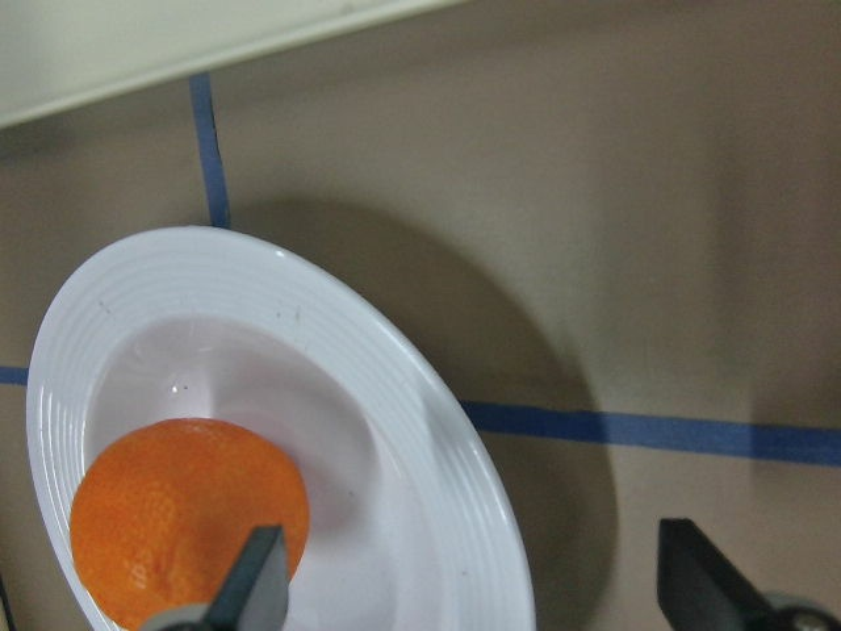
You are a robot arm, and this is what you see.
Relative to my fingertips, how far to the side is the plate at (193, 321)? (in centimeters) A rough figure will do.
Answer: left 9 centimeters
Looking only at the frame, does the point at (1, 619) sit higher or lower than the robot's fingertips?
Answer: lower
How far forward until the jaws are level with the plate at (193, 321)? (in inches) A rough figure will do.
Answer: roughly 2 inches
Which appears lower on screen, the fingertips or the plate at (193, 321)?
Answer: the fingertips
